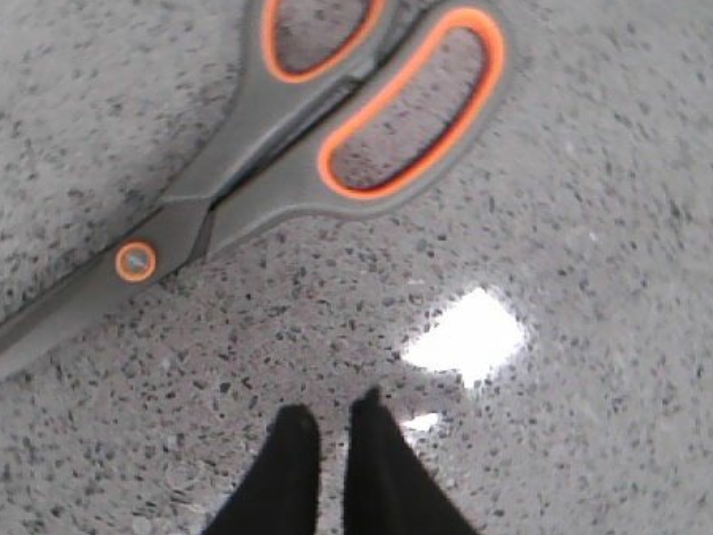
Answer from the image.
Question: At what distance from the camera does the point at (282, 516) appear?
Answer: 8.6 cm

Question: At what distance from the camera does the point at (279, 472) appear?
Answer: 9.5 cm

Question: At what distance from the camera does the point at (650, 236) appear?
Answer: 22.7 cm

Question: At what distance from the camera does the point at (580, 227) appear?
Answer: 22.6 cm

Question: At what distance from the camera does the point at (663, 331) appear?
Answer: 22.7 cm

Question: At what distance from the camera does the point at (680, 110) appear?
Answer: 22.8 cm

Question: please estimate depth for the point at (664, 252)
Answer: 22.7 cm

